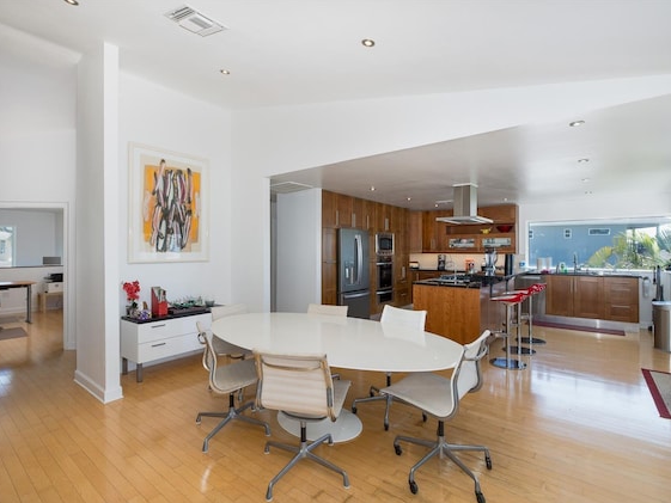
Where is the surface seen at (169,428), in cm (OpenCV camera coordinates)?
(-128, 136, 285)

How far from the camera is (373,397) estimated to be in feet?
11.0

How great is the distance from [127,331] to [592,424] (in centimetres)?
434

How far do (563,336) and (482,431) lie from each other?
401 centimetres

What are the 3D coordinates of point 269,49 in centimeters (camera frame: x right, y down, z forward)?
(-53, -163, 300)

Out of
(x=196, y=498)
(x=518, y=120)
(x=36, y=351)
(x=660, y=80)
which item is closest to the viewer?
(x=196, y=498)

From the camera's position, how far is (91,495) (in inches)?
81.2

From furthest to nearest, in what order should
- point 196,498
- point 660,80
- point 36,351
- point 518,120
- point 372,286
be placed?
point 372,286
point 36,351
point 518,120
point 660,80
point 196,498

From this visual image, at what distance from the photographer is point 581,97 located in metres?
2.76

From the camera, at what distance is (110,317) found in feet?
11.1

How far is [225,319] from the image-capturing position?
335cm

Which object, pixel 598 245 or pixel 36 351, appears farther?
pixel 598 245

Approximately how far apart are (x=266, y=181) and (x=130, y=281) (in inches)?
79.5

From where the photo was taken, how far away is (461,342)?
4972 millimetres

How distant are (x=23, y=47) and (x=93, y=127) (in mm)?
883

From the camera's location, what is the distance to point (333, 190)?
6.13 meters

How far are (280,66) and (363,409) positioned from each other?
3114mm

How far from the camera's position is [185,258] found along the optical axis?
15.1ft

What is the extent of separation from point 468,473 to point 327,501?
2.65ft

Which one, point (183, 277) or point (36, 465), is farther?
point (183, 277)

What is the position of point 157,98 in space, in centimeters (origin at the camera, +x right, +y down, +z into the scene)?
(-207, -177, 430)

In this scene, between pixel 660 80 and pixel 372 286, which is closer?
pixel 660 80

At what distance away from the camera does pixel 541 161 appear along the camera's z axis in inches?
164
